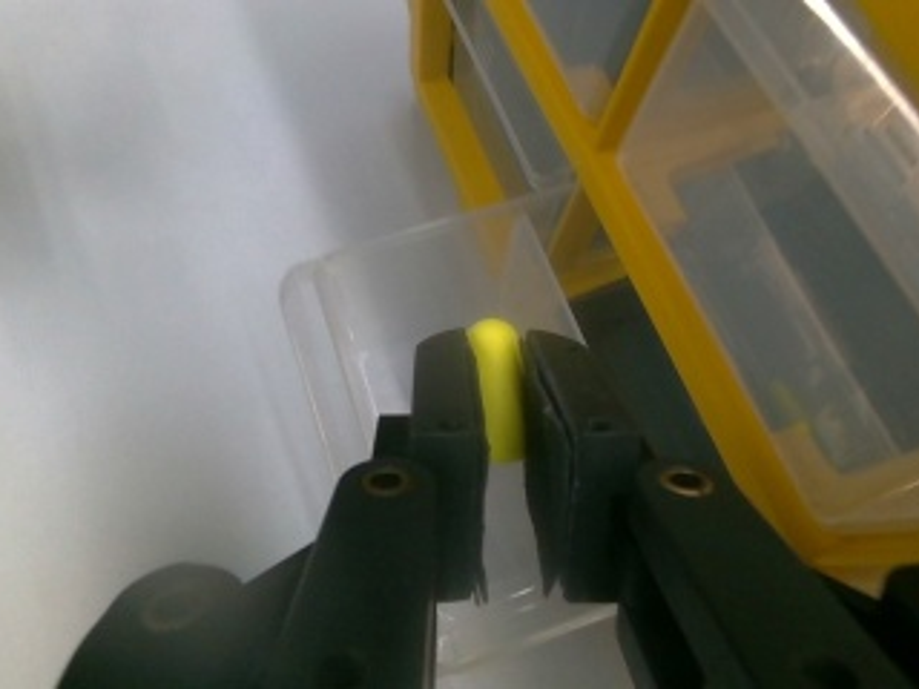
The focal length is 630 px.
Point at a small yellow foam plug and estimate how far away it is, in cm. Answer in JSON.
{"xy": [489, 337], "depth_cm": 9.1}
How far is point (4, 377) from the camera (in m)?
0.269
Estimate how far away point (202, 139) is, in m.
0.315
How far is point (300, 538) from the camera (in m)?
0.253
